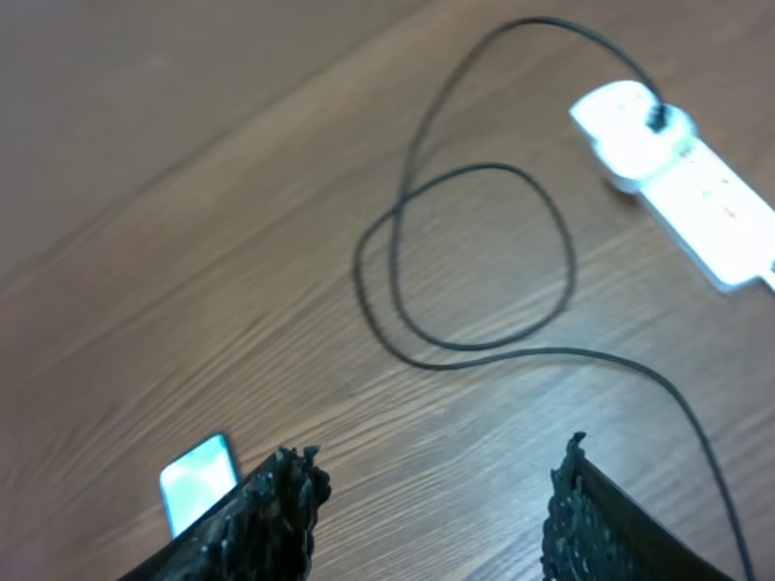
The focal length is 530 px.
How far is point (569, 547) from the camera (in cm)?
8.8
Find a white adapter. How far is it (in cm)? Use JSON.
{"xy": [661, 163], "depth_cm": 39.8}
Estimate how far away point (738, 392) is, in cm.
37.1
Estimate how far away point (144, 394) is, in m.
0.53
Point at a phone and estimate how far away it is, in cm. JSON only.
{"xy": [202, 475], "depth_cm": 47.0}
